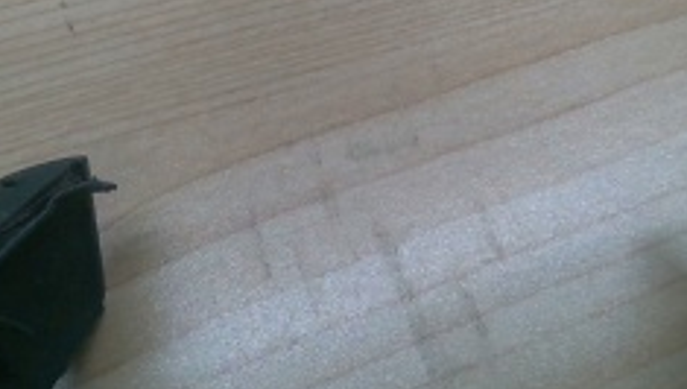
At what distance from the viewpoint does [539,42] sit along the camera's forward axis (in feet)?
0.378

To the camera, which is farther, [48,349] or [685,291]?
[685,291]

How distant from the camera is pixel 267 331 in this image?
96 millimetres

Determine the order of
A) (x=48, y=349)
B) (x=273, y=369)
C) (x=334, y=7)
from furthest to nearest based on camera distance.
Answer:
(x=334, y=7) > (x=273, y=369) > (x=48, y=349)

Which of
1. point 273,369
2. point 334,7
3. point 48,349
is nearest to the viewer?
point 48,349

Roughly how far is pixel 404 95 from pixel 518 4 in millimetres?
30

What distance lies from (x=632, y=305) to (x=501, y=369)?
0.023 meters

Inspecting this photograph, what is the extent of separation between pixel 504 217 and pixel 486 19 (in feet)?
0.129

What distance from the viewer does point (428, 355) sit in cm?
9.5

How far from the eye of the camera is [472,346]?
9.6 centimetres

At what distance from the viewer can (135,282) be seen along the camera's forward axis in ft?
0.324

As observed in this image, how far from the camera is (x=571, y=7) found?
0.388 feet

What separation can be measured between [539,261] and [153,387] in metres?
0.061

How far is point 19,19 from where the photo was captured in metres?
0.116

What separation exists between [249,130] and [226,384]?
0.041 metres

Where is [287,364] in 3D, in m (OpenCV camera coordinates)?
(-0.008, 0.025, 0.094)

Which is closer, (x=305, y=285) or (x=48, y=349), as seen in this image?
(x=48, y=349)

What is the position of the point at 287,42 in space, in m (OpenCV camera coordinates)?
(-0.010, -0.028, 0.115)

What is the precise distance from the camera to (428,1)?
0.388 feet

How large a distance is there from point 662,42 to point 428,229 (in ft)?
0.191

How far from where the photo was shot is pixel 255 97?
0.362ft

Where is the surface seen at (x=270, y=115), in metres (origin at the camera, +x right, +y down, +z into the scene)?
(-0.013, -0.014, 0.109)

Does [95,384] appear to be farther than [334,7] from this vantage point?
No
